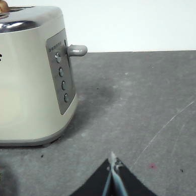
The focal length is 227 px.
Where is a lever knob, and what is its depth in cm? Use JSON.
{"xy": [76, 49], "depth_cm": 34.4}
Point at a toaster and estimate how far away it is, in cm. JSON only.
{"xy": [3, 75], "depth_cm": 27.8}
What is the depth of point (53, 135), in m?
0.338
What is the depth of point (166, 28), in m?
0.695
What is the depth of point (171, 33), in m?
0.700
